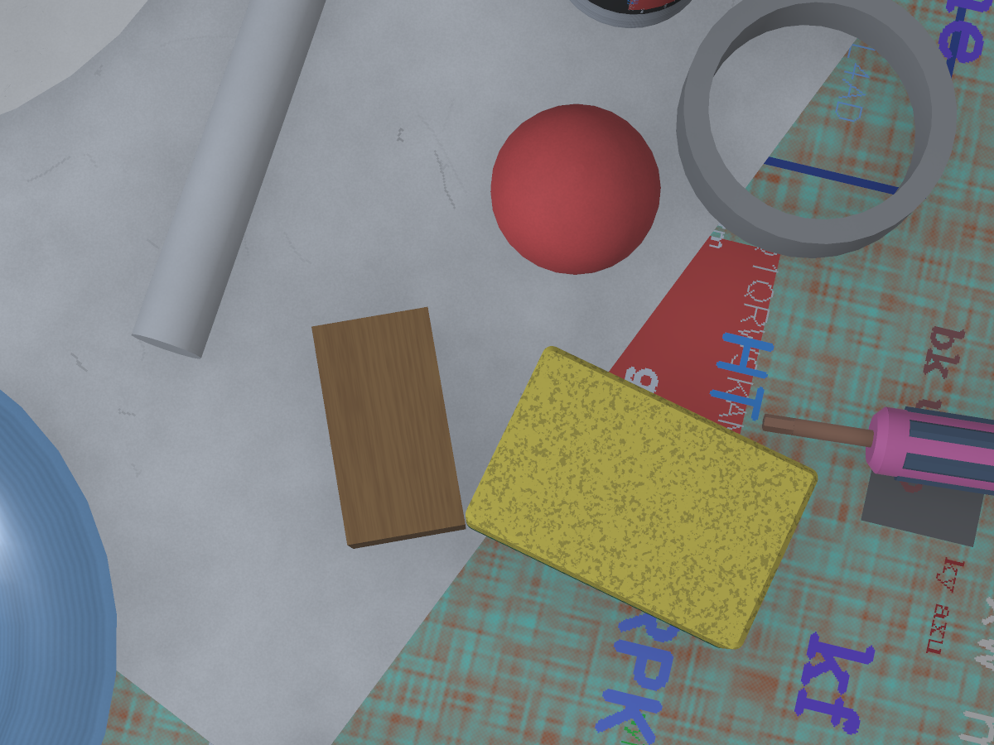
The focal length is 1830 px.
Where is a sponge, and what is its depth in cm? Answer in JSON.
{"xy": [641, 499], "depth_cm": 58.9}
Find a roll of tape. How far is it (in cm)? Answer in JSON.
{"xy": [912, 70], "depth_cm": 63.2}
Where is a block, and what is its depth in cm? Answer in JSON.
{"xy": [388, 428], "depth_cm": 59.9}
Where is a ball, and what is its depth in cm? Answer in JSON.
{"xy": [575, 189], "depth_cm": 58.3}
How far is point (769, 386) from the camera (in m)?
0.632
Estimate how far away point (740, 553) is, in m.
0.587
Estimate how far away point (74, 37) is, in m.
0.633
